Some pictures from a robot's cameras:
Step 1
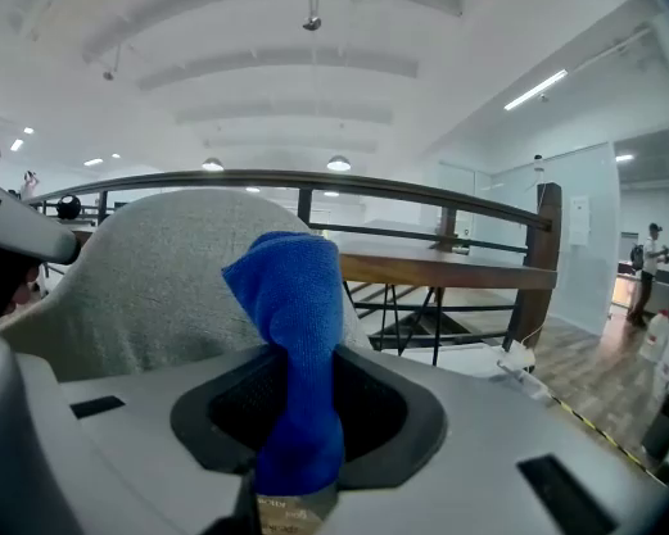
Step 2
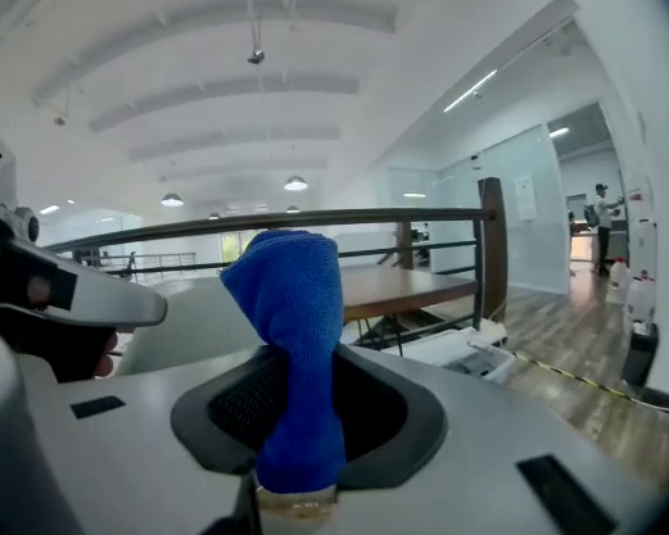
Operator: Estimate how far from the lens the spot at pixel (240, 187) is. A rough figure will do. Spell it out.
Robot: Five hundred seventy-three centimetres
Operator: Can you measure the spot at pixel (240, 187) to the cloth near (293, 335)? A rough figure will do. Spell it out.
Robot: Six hundred ninety-nine centimetres
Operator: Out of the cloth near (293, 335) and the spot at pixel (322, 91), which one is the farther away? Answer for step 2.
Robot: The spot at pixel (322, 91)
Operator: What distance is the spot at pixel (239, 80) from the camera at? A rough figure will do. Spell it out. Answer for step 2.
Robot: Two hundred fifteen centimetres
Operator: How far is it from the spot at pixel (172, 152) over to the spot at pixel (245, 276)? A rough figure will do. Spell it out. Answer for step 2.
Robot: Five hundred sixty centimetres
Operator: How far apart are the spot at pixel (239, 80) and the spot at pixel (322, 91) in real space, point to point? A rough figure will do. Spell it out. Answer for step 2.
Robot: One hundred forty-nine centimetres
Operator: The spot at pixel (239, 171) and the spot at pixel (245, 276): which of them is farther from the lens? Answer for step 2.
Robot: The spot at pixel (239, 171)
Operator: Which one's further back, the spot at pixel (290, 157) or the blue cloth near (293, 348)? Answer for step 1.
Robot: The spot at pixel (290, 157)
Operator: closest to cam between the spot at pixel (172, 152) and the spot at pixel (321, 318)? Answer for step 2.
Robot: The spot at pixel (321, 318)
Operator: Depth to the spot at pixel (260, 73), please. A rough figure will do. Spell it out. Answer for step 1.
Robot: Two hundred thirty-six centimetres
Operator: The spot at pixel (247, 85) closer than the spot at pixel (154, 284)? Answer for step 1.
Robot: No
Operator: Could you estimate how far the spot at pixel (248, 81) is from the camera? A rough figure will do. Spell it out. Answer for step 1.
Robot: Two hundred fifty-one centimetres
